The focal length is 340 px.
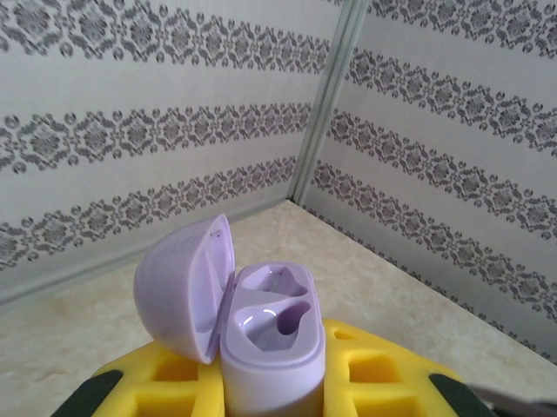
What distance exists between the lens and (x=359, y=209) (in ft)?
2.71

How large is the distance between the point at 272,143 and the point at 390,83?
0.27 metres

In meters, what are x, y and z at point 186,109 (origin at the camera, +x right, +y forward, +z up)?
(-0.135, 0.536, 0.159)

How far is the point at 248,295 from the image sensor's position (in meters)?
0.08

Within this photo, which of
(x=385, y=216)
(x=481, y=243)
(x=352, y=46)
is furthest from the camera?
(x=385, y=216)

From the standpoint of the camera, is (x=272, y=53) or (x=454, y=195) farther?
(x=454, y=195)

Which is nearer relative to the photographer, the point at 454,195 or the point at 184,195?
the point at 184,195

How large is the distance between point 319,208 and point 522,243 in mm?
440

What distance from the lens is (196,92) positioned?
53.4cm

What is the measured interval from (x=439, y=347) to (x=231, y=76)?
1.849 ft

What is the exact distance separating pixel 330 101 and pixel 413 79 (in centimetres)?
18.7

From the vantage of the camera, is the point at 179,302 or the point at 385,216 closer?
the point at 179,302

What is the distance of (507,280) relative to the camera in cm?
65.6

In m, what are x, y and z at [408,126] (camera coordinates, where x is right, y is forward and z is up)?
(0.280, 0.702, 0.175)

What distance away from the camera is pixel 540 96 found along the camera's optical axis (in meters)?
0.56

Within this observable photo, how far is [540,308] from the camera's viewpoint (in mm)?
632

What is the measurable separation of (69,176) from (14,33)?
0.563 feet

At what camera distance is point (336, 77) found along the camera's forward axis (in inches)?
29.91

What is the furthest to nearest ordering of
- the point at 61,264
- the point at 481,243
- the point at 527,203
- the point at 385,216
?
the point at 385,216, the point at 481,243, the point at 527,203, the point at 61,264

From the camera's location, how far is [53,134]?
1.333ft

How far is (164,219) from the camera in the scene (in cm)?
61.7

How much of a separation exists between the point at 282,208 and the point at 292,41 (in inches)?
14.30

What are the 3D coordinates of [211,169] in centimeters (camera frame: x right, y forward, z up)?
(-11.6, 64.8, 7.9)
